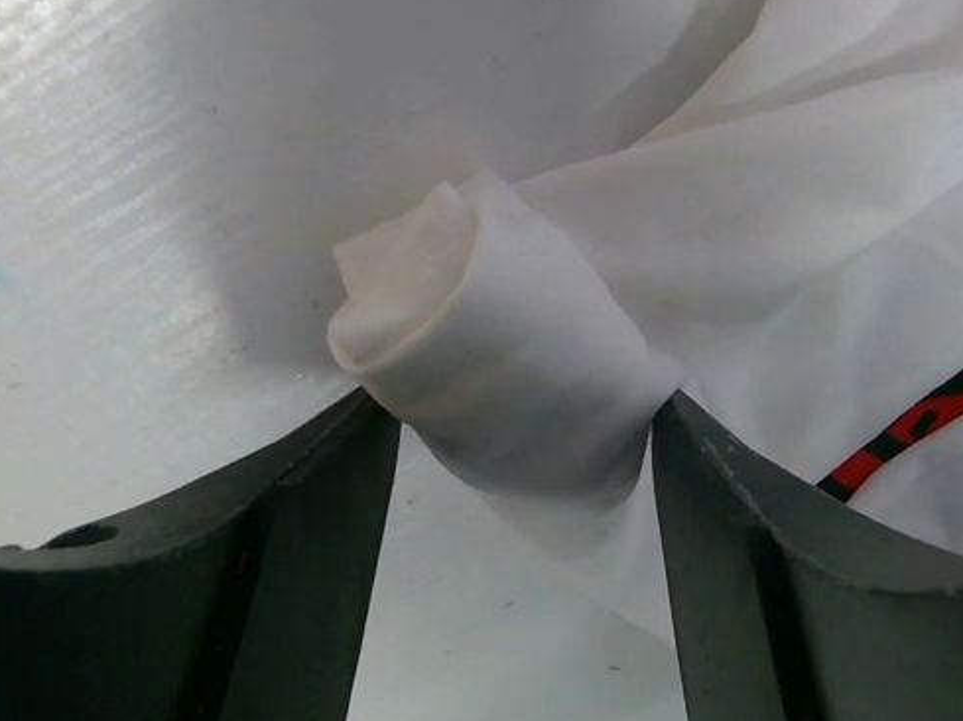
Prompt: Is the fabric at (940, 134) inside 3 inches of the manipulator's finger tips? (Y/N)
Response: N

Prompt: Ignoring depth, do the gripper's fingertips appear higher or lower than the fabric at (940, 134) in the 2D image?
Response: lower

